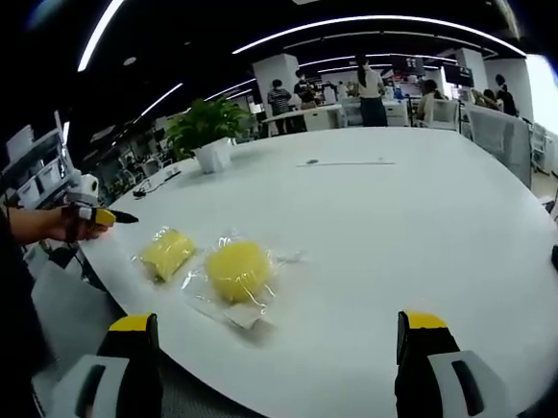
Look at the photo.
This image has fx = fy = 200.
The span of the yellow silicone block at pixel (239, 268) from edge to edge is 8 cm.
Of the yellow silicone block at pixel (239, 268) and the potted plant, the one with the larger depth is the potted plant.
